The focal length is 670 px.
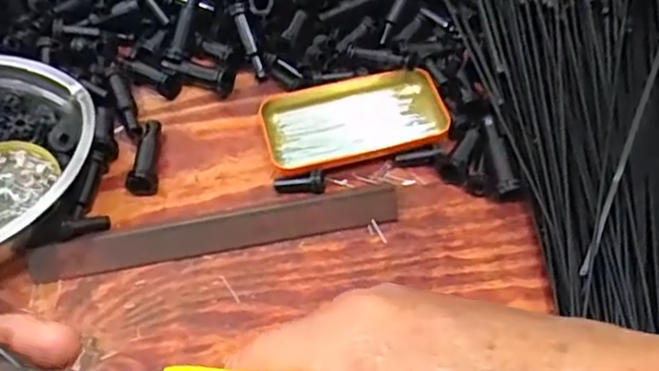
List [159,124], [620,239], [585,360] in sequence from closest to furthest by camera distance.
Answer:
1. [585,360]
2. [620,239]
3. [159,124]

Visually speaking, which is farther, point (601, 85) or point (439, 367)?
point (601, 85)

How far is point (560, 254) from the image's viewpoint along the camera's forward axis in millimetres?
455

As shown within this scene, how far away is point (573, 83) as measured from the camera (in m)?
0.514

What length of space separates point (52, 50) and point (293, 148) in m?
0.232

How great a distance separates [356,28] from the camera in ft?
1.952

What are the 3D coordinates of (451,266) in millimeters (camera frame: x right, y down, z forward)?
(87, 57, 474)

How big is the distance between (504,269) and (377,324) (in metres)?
0.318

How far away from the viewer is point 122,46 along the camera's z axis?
0.617 m

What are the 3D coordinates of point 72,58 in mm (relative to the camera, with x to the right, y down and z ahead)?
(-224, -111, 580)

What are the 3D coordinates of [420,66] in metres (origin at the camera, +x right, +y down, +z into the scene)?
(0.076, -0.099, 0.556)

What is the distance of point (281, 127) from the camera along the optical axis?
553 millimetres

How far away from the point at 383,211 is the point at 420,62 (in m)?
0.141

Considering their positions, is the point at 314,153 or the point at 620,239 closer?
the point at 620,239

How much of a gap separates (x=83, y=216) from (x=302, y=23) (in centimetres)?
24.9

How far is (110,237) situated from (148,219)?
36mm

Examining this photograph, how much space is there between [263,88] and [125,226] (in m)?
0.173

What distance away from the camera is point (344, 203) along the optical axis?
497 mm

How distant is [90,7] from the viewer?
1.926 ft

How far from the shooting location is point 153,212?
51.5 cm

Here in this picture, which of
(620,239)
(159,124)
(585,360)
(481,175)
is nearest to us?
(585,360)

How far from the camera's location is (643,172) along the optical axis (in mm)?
466

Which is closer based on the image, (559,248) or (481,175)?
(559,248)
